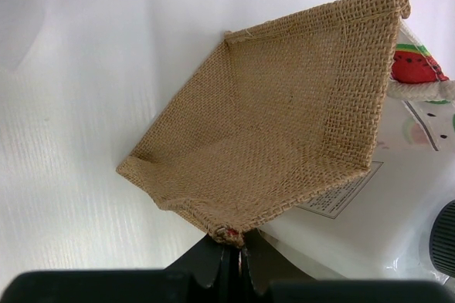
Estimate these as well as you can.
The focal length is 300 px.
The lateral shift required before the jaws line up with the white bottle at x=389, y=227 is 68 millimeters to the right.
